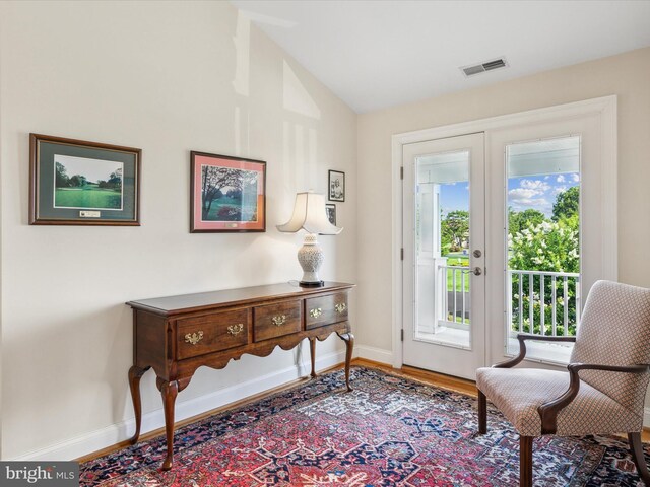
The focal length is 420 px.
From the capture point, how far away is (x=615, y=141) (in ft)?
9.09

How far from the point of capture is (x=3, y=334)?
2.07 metres

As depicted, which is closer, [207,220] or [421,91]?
[207,220]

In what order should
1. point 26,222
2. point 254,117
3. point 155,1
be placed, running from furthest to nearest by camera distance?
point 254,117
point 155,1
point 26,222

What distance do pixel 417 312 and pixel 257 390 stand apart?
158cm

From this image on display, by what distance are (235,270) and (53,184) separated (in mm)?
1287

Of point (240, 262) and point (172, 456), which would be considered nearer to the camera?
point (172, 456)

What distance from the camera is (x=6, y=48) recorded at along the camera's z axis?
2055 millimetres

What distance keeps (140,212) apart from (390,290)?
2337 mm

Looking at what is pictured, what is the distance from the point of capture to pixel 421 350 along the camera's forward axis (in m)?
3.79

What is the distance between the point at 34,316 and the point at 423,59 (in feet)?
10.1

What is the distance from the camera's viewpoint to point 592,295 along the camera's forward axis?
2490 millimetres

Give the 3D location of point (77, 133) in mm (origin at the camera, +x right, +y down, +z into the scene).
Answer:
(-1370, -610, 2312)

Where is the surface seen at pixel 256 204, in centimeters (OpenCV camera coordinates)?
(-53, -30, 323)

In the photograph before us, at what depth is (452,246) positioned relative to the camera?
11.7ft

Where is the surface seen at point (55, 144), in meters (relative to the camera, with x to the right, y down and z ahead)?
(-1.44, -0.53, 2.22)

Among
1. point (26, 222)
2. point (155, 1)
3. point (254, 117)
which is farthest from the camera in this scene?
point (254, 117)

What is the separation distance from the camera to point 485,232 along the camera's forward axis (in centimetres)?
337

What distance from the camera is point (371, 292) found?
13.5ft

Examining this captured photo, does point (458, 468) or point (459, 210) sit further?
point (459, 210)

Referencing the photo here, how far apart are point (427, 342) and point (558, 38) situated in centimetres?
253

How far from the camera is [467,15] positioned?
2.71 metres

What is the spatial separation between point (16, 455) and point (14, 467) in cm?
6
